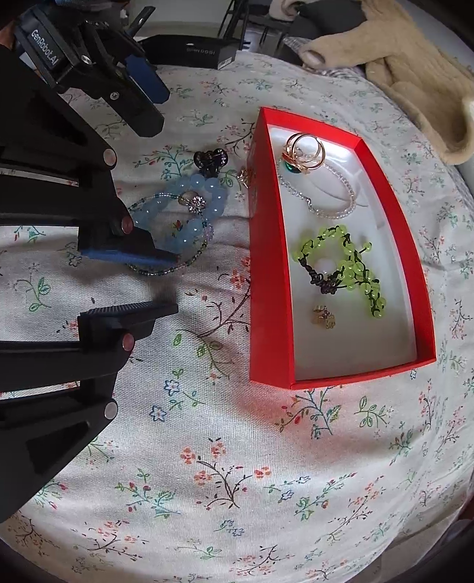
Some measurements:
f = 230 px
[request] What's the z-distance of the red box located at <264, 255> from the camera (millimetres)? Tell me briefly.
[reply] The depth is 111 mm.
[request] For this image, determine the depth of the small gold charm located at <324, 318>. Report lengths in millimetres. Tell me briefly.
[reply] Maybe 98 mm.
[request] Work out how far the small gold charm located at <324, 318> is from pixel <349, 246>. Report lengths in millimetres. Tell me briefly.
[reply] ~40 mm
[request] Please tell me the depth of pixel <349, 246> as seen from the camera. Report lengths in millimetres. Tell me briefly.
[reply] Around 105 mm.
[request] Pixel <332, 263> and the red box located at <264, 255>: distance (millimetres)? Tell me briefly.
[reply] Roughly 34 mm.
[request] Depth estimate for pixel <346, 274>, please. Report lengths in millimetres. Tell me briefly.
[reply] It's roughly 104 mm from the lens.
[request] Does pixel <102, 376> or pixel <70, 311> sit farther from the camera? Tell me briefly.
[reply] Probably pixel <70, 311>.
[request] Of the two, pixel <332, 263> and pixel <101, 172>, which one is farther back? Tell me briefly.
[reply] That would be pixel <332, 263>.
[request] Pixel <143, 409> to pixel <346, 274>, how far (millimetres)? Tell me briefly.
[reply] 127 mm or so.
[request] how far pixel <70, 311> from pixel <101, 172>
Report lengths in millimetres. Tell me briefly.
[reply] Best guess: 83 mm.
